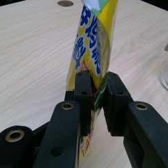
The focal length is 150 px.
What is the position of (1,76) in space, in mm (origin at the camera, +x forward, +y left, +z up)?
(254, 138, 14)

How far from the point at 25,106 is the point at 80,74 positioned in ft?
0.483

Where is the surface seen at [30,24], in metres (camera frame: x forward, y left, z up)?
(0.372, 0.132, 0.147)

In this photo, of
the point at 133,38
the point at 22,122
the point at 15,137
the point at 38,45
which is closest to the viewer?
the point at 15,137

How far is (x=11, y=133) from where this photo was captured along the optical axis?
6.0 centimetres

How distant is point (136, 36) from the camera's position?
0.377 metres

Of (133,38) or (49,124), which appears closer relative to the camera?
(49,124)

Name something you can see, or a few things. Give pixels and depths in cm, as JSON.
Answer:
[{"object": "pouch", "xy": [93, 42], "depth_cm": 10.3}]

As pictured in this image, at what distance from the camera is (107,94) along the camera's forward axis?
0.090m

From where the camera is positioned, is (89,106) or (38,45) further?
(38,45)

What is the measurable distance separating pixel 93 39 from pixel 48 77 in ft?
0.569

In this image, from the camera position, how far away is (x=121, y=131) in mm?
87

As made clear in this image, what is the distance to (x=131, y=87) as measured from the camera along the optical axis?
26.3cm

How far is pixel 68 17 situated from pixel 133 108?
0.392 m

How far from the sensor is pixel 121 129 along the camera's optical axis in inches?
3.40

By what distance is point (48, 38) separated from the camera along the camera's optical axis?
13.32 inches

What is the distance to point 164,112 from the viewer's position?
0.234 m

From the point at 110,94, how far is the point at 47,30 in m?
0.321
